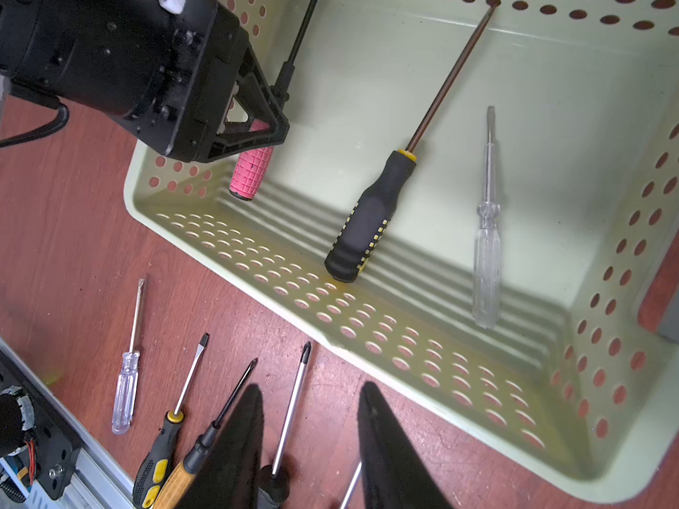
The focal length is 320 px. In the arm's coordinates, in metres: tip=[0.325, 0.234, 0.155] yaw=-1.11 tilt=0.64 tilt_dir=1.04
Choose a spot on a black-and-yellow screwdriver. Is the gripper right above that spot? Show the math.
Black-and-yellow screwdriver: pixel (365, 222)
Where the gripper would land: (380, 328)
Error right in the image ≈ -0.014 m
Error up in the image ≈ 0.058 m
Image right, in the arm's axes = (cos(yaw), sin(yaw)) = (cos(-1.11), sin(-1.11)) = (0.445, -0.896)
Image up, in the arm's axes = (-sin(yaw), cos(yaw)) = (0.896, 0.445)
Move = error right · image right + error up · image up = -0.014 · (0.445, -0.896) + 0.058 · (0.896, 0.445) = (0.046, 0.038) m
New position = tip + move = (0.325, 0.234) + (0.046, 0.038) = (0.371, 0.272) m
Distance to move = √(0.046² + 0.038²) = 0.060 m
Lined up (within 0.02 m)? 0.060 ≥ 0.02, so no
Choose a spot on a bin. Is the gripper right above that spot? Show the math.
Bin: pixel (365, 331)
Where the gripper would land: (380, 328)
Error right in the image ≈ -0.007 m
Error up in the image ≈ -0.001 m
Image right, in the arm's axes = (cos(yaw), sin(yaw)) = (cos(-1.11), sin(-1.11)) = (0.445, -0.896)
Image up, in the arm's axes = (-sin(yaw), cos(yaw)) = (0.896, 0.445)
Move = error right · image right + error up · image up = -0.007 · (0.445, -0.896) + (-0.001) · (0.896, 0.445) = (-0.004, 0.006) m
New position = tip + move = (0.325, 0.234) + (-0.004, 0.006) = (0.321, 0.240) m
Distance to move = √((-0.004)² + 0.006²) = 0.007 m
Lined up (within 0.02 m)? 0.007 < 0.02, so yes
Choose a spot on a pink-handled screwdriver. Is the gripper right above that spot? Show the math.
Pink-handled screwdriver: pixel (252, 171)
Where the gripper would land: (380, 328)
Error right in the image ≈ -0.101 m
Error up in the image ≈ 0.095 m
Image right, in the arm's axes = (cos(yaw), sin(yaw)) = (cos(-1.11), sin(-1.11)) = (0.445, -0.896)
Image up, in the arm's axes = (-sin(yaw), cos(yaw)) = (0.896, 0.445)
Move = error right · image right + error up · image up = -0.101 · (0.445, -0.896) + 0.095 · (0.896, 0.445) = (0.040, 0.133) m
New position = tip + move = (0.325, 0.234) + (0.040, 0.133) = (0.365, 0.367) m
Distance to move = √(0.040² + 0.133²) = 0.139 m
Lined up (within 0.02 m)? 0.139 ≥ 0.02, so no
